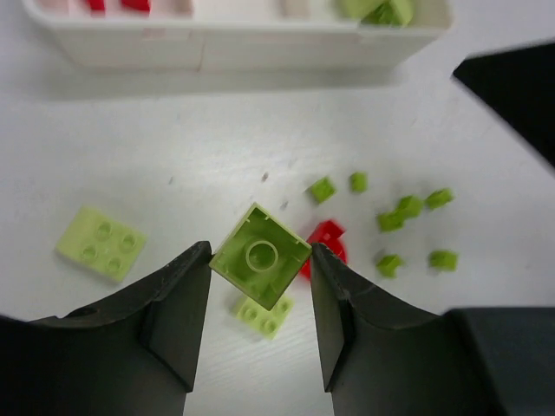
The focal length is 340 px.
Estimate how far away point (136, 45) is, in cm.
21.7
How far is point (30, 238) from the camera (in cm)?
22.0
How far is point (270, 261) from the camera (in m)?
0.139
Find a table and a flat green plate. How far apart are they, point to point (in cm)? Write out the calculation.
Table: at (173, 147), depth ≈ 25.6 cm
Flat green plate: at (101, 242), depth ≈ 21.5 cm
Gap across the image ≈ 7.6 cm
Depth gap = 25.6 - 21.5 = 4.1 cm
Total distance = √(gap across the image² + depth gap²) = √(7.6² + 4.1²) = 8.6 cm
